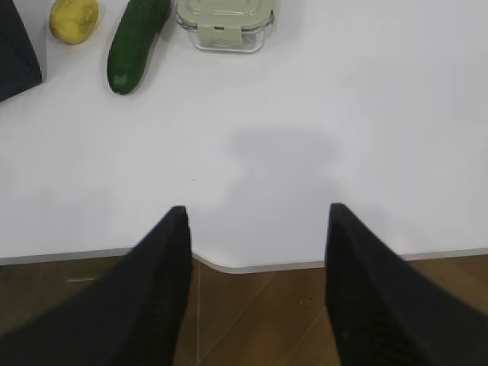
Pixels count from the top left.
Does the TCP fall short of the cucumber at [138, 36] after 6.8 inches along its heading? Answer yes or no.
yes

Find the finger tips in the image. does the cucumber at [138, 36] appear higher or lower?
higher

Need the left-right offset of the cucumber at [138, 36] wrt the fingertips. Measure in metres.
0.119 left

